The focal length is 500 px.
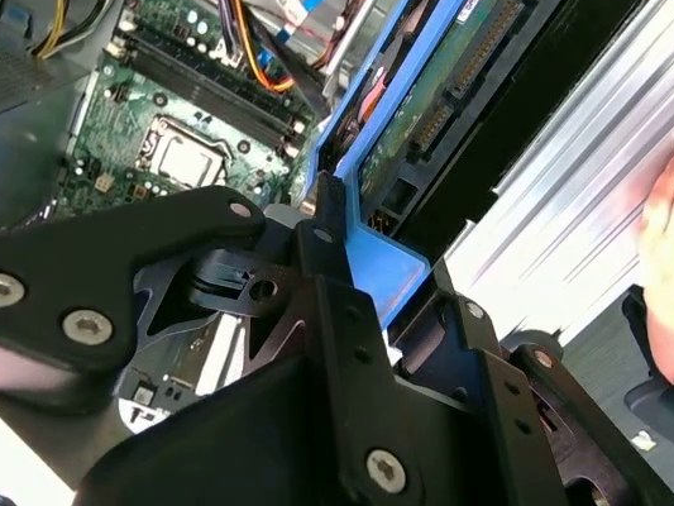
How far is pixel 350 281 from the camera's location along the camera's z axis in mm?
106

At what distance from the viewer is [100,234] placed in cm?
8.4

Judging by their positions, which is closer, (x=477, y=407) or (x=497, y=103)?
(x=477, y=407)

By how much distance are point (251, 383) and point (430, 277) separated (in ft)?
0.25

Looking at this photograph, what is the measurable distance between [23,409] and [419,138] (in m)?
0.10

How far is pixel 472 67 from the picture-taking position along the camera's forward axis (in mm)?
121

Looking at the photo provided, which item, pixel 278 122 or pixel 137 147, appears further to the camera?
pixel 137 147

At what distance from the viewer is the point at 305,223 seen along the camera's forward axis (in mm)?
120

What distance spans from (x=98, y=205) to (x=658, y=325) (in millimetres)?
572

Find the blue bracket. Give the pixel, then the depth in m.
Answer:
(382, 265), 0.134 m

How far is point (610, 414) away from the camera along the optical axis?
1761mm

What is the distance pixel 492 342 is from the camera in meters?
0.12

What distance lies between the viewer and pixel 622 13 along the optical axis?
10.9cm

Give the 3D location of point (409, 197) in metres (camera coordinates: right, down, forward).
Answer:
(0.019, -0.015, 0.136)

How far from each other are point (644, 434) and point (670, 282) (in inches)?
67.66

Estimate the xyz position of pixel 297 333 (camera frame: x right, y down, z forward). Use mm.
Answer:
(-7, 15, 94)

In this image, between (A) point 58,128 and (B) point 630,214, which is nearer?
(A) point 58,128

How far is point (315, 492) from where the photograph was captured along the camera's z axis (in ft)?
0.21
